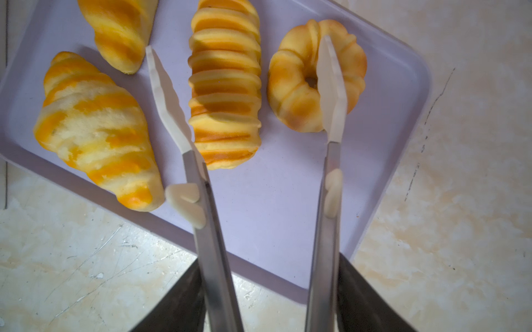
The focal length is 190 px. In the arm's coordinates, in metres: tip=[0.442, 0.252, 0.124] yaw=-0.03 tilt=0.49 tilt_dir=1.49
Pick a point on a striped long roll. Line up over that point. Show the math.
Striped long roll: pixel (91, 126)
Where the gripper would land: (266, 216)
Offset right in the image ≈ -0.147 m
Offset up in the image ≈ 0.080 m
Image right, in the arm's axes = (cos(yaw), sin(yaw)) = (cos(-0.03), sin(-0.03)) = (1.000, -0.030)
Image up, in the arm's axes = (-sin(yaw), cos(yaw)) = (0.030, 1.000)
Move = offset right × image right + offset up × image up = -0.147 × (1.000, -0.030) + 0.080 × (0.030, 1.000) = (-0.145, 0.084) m
New position = tip + move = (0.442, 0.252) + (-0.145, 0.084) = (0.297, 0.336) m
Length of the move = √((-0.145)² + 0.084²) = 0.168 m
Already lined up (within 0.02 m)? 0.168 ≥ 0.02, so no
